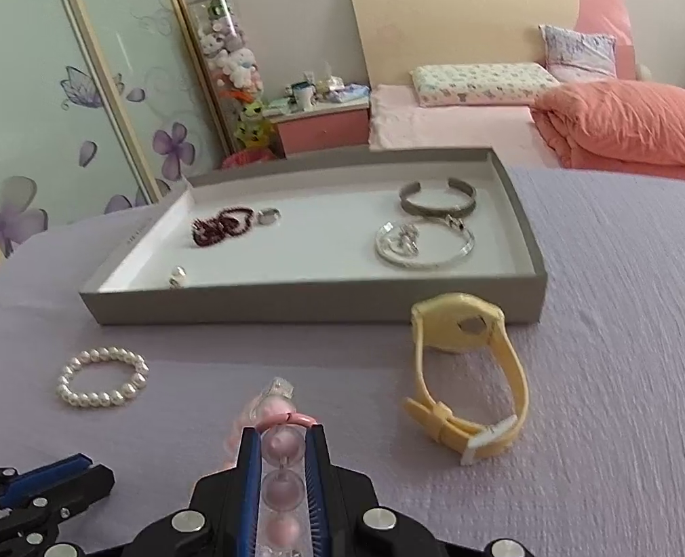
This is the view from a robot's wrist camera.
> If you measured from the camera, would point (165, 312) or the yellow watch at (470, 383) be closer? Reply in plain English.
The yellow watch at (470, 383), I think.
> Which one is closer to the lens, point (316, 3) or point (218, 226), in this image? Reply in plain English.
I'd say point (218, 226).
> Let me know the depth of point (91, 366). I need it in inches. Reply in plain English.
Maybe 10.2 inches.
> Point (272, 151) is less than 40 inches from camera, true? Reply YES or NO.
NO
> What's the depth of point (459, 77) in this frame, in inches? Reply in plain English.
64.6 inches from the camera.
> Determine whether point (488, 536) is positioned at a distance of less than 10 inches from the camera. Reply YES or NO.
YES
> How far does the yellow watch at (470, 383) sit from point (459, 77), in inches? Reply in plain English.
The distance is about 69.9 inches.
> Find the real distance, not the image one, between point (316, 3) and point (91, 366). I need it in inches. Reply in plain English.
Straight line: 84.7 inches.
